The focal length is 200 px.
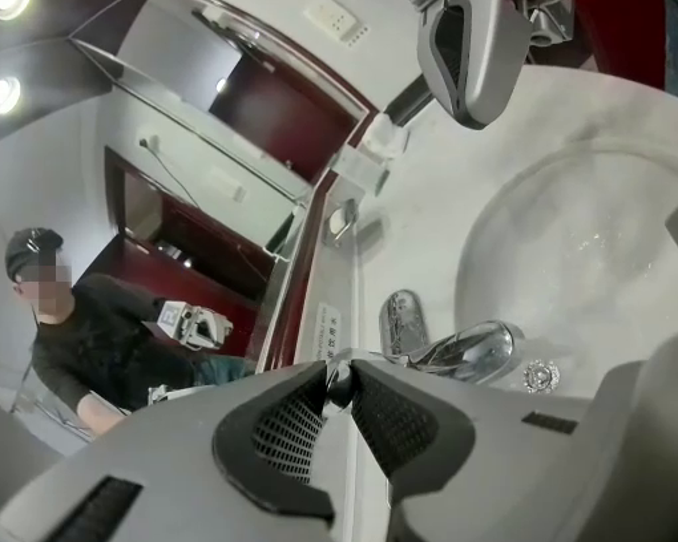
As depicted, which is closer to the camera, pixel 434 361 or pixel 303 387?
pixel 303 387

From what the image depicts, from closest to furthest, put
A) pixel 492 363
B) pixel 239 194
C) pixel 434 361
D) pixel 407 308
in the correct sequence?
pixel 492 363 → pixel 434 361 → pixel 407 308 → pixel 239 194

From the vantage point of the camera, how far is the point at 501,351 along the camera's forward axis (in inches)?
3.28

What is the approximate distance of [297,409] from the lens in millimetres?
78

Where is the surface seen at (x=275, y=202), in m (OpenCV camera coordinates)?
(-0.275, -0.297, 0.819)

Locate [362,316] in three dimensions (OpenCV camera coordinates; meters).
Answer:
(0.038, 0.075, 0.321)

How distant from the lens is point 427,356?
0.437 feet

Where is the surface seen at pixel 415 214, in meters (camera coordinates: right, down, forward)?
(0.138, -0.101, 0.340)

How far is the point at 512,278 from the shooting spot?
17.2 centimetres

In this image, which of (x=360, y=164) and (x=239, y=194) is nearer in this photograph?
(x=360, y=164)

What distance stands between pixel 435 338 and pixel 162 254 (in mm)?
1800

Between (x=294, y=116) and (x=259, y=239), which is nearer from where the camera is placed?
(x=259, y=239)

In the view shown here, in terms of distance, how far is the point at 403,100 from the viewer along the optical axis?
0.500 metres

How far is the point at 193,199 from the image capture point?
816 mm

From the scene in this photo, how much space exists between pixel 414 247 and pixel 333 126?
5.139ft

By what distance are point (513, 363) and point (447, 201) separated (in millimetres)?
278

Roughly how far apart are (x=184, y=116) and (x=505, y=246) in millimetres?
1021

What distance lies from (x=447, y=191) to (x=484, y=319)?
0.732ft

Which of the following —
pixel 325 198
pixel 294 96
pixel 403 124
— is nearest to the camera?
pixel 325 198

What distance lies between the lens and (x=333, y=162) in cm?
47.1

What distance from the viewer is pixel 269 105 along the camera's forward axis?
1259mm

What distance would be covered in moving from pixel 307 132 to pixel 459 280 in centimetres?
169.5

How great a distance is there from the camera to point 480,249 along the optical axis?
0.217 meters
